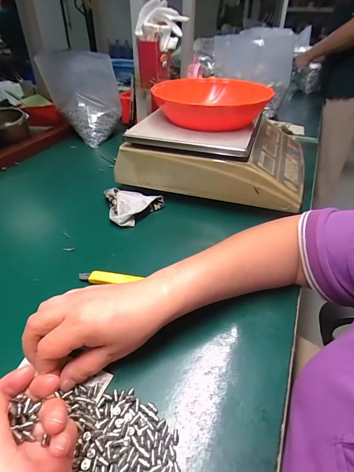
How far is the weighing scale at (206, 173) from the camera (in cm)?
54.5
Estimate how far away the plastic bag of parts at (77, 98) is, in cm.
70.8
